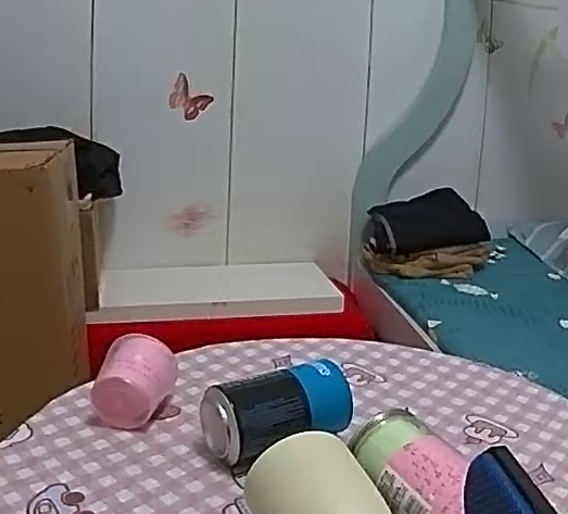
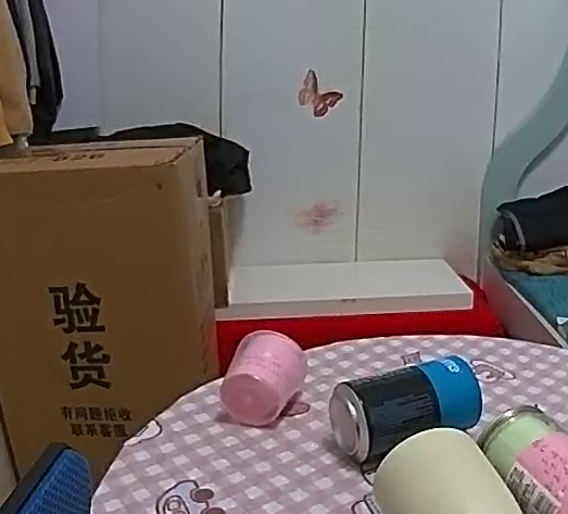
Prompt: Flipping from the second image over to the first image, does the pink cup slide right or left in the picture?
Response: left

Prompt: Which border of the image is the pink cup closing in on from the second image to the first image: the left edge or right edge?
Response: left edge

